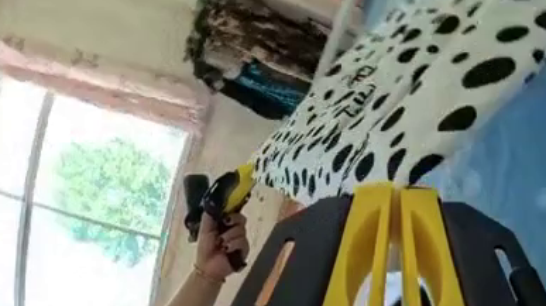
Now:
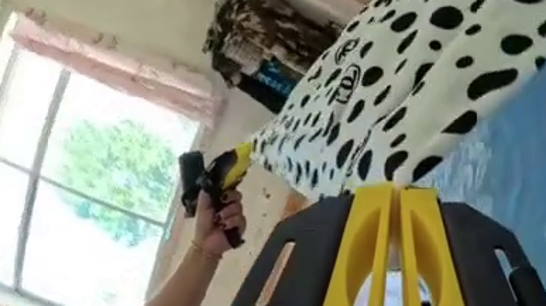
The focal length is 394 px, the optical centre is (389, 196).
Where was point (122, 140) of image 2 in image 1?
[113, 159]
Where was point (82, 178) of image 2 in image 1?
[77, 201]
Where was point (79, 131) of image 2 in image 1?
[70, 155]
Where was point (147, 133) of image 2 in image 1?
[137, 149]
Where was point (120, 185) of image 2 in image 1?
[116, 204]
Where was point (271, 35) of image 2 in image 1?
[250, 38]
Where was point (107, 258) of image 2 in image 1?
[108, 279]
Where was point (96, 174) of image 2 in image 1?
[91, 195]
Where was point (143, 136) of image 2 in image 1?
[134, 153]
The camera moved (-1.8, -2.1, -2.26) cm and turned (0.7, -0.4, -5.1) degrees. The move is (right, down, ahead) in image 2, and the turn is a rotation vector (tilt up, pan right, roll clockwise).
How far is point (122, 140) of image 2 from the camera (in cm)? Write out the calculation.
Match in image 1: (113, 159)
Lens distortion: too large to triangulate
Estimated depth ~ 333.1 cm
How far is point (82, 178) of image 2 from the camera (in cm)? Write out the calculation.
Match in image 1: (77, 201)
Lens distortion: too large to triangulate
Estimated depth ~ 328.5 cm
